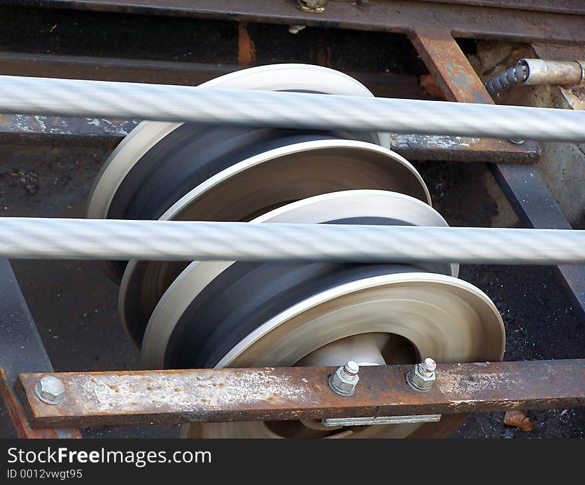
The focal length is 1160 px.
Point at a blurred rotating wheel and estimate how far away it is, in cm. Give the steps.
Location: (323, 315)
Endpoints: (147, 329), (490, 302)
Size in pixels = √((490 - 147)² + (329 - 302)²) = 344 px
Physical size ≈ 30.0 cm
Depth = focal length × physical size / size in pixels = 1160 × 30.0 / 344 = 101.2 cm
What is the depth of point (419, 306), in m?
1.019
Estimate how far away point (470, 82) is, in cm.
135.5
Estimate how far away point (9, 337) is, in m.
0.972
